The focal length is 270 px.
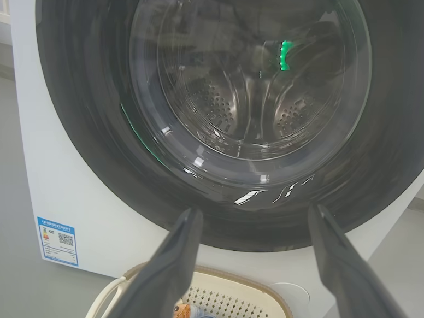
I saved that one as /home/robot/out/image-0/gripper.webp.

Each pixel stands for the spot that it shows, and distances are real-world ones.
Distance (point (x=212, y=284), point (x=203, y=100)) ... 0.33 m
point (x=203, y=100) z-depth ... 0.42 m
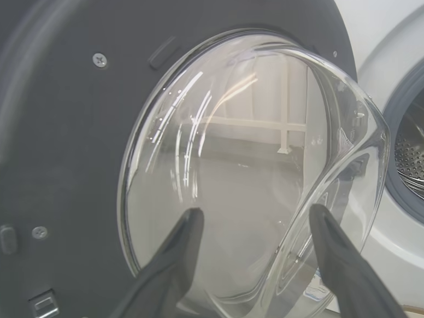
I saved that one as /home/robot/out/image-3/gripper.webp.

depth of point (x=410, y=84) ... 0.38 m
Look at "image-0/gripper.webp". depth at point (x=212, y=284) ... 0.49 m
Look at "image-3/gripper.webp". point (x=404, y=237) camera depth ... 0.45 m
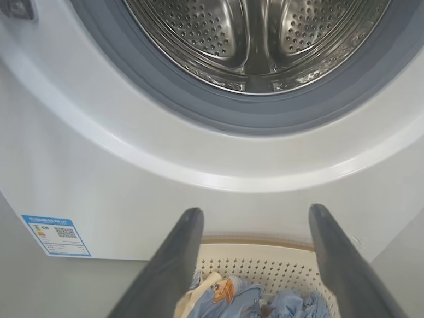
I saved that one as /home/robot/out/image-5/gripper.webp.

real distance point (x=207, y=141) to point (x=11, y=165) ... 0.23 m
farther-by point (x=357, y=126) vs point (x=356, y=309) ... 0.25 m
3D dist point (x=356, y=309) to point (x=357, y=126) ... 0.29 m
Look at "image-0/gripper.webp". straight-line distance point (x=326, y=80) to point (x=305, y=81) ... 0.03 m
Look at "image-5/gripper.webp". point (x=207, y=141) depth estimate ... 0.34 m
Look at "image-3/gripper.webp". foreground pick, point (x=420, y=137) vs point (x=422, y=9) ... Point (x=422, y=9)
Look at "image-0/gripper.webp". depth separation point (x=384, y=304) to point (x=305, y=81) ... 0.31 m
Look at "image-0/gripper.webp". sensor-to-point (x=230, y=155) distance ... 0.44 m
